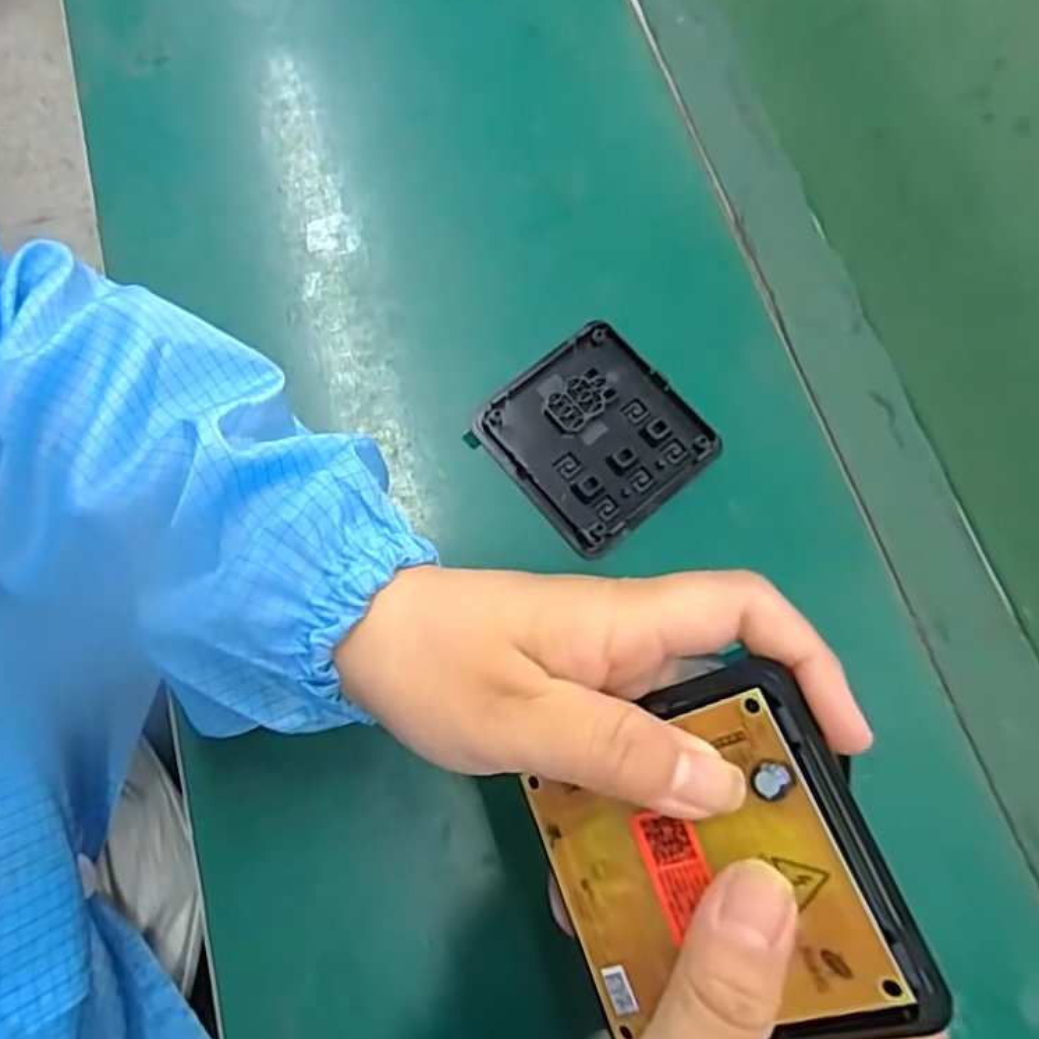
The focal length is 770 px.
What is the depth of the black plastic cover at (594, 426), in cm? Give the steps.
Opposite edges: (527, 369), (661, 508)
Real size ≈ 8.4 cm
Apparent size = sqrt((661 - 527)^2 + (508 - 369)^2) = 193 px
Depth = focal length * real size / apparent size = 770 * 8.4 / 193 = 33.5 cm
